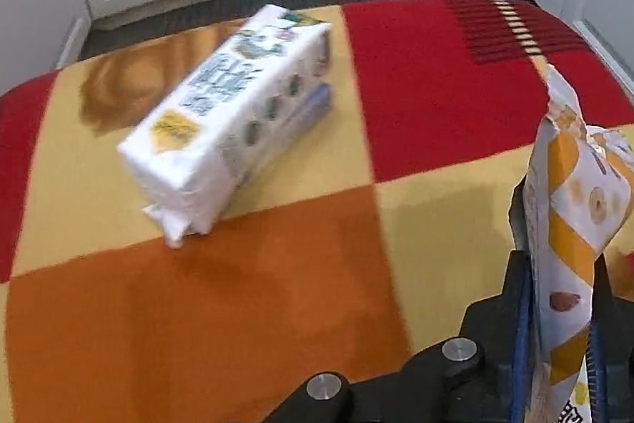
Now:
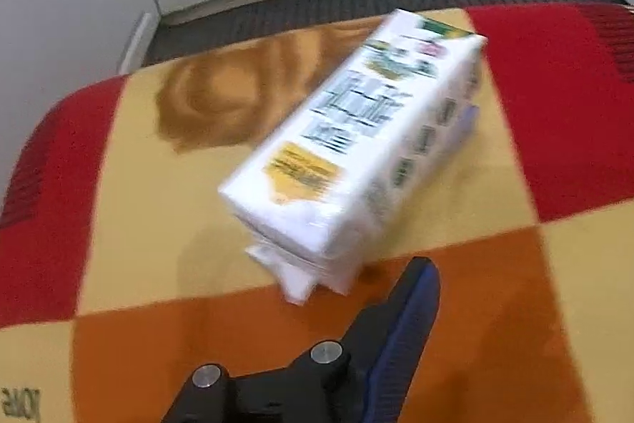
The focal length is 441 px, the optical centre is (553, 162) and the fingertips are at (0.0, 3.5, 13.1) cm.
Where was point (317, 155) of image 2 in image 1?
[187, 117]
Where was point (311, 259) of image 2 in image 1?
[177, 196]
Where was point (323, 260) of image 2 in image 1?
[185, 197]
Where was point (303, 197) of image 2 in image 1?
[174, 148]
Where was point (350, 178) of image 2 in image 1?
[208, 133]
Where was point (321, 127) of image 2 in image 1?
[193, 97]
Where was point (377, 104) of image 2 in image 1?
[236, 78]
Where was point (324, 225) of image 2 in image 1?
[185, 168]
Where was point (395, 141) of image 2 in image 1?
[245, 105]
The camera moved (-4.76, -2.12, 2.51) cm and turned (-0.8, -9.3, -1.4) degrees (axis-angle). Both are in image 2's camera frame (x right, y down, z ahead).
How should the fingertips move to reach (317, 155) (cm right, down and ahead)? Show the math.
Match in image 1: (187, 117)
Lens distortion: too large to triangulate
Depth by eye ≈ 12.9 cm
Right of the camera ≈ -7.7 cm
Down from the camera ≈ -0.2 cm
From the fingertips = (right, down, depth) − fingertips = (-7.7, -0.2, 12.9) − (0.0, 3.5, 13.1) = (-7.7, -3.7, -0.2) cm
Is that point where the fingertips would close? no
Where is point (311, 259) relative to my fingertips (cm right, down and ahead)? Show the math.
Match in image 1: (177, 196)
Lens distortion: large, but it mostly cancels out here
Without the rotation = (177, 196) rotated by (0.8, 9.3, 1.4) degrees = (286, 179)
Shift in y = 179 − 259 = -80 px
Pixels from centre = 179 − 162 = 17 px
Depth = (focal length × move down − pixels from centre × move ahead) / shift = (441 × (-2.12) − 17 × 2.51) / (-80) = (-934.92 − 42.67) / (-80) = -977.59 / (-80) = 12.2 cm
Right of the camera ≈ -7.6 cm
Down from the camera ≈ 3.1 cm
From the fingertips = (right, down, depth) − fingertips = (-7.6, 3.1, 12.2) − (0.0, 3.5, 13.1) = (-7.6, -0.4, -0.9) cm
Is that point where the fingertips would close? no
